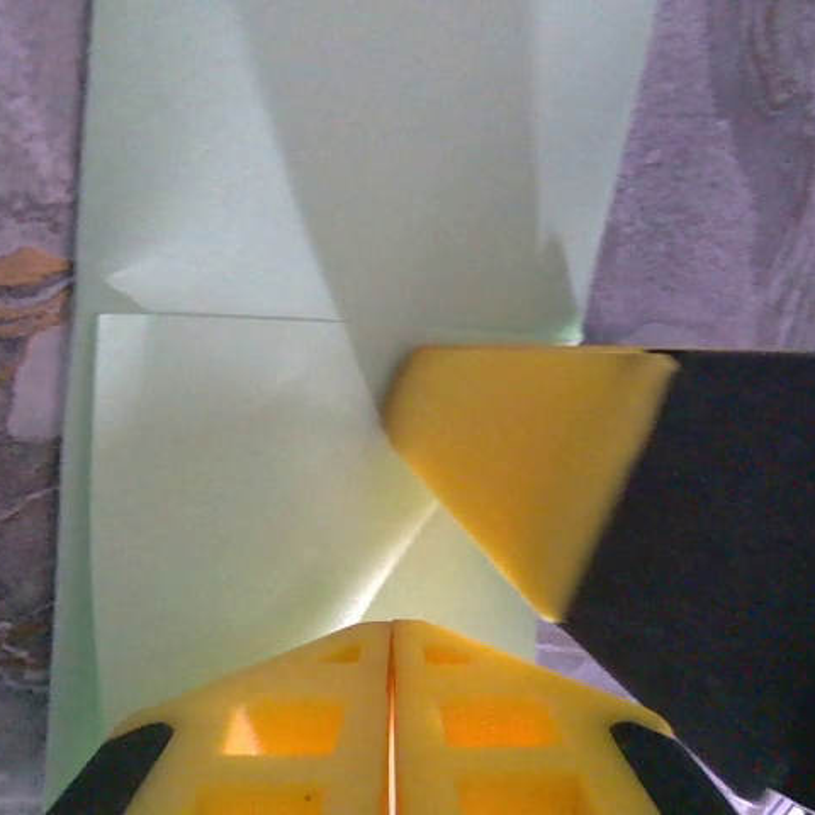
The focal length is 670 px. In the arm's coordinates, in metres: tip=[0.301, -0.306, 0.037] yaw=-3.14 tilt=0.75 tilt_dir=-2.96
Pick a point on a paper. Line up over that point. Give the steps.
Paper: pixel (238, 477)
Going straight down, the gripper lands at: (314, 604)
Offset right in the image ≈ -0.012 m
Offset up in the image ≈ 0.026 m
Image right, in the arm's axes = (cos(yaw), sin(yaw)) = (cos(-3.14), sin(-3.14)) = (-1.000, -0.002)
Image up, in the arm's axes = (-sin(yaw), cos(yaw)) = (0.002, -1.000)
Move = offset right × image right + offset up × image up = -0.012 × (-1.000, -0.002) + 0.026 × (0.002, -1.000) = (0.012, -0.026) m
Target = tip + move = (0.301, -0.306) + (0.012, -0.026) = (0.313, -0.332) m
Distance to move = √(0.012² + (-0.026)²) = 0.029 m
Lined up before the move (within 0.02 m)? 0.029 ≥ 0.02, so no
